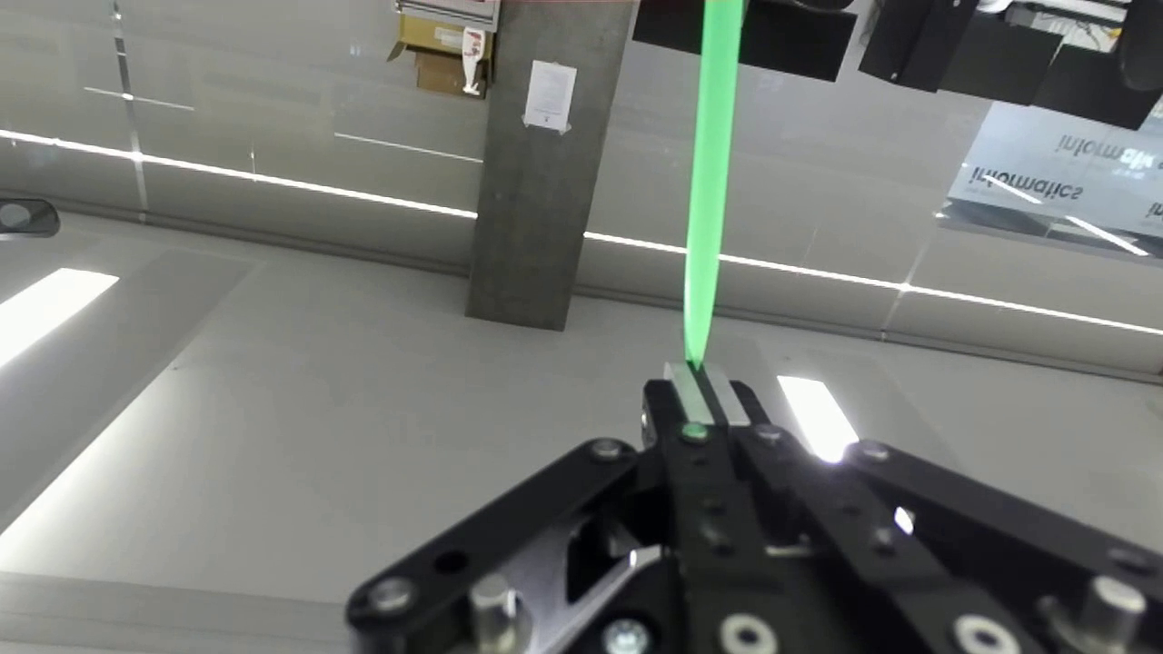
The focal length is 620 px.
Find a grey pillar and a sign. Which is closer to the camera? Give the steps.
Grey pillar: pixel (537, 218), depth ≈ 327.4 cm
Sign: pixel (1054, 164), depth ≈ 392.5 cm
Compare the depths: 327.4 < 392.5
Closer: grey pillar
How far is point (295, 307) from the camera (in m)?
3.237
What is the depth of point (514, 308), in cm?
356.0
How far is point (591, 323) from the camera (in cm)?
382.0
